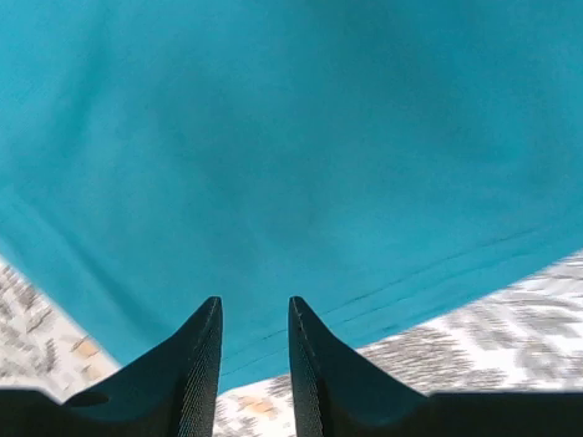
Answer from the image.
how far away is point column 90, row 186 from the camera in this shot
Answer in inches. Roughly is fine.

roughly 7 in

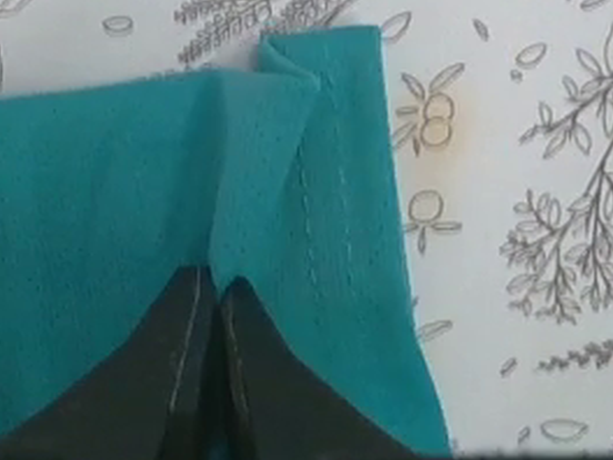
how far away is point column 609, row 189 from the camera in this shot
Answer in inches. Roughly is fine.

roughly 6 in

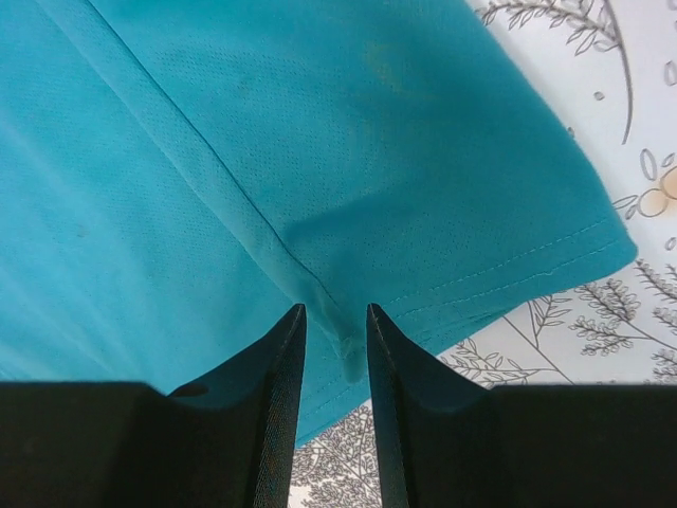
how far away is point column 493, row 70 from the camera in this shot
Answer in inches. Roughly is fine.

roughly 5 in

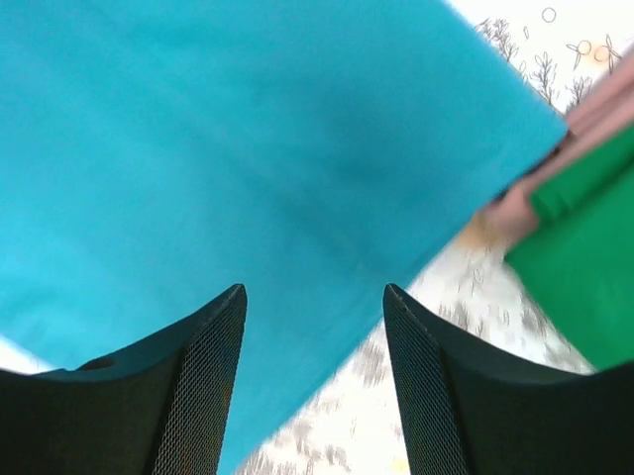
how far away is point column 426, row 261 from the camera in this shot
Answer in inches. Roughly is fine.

roughly 9 in

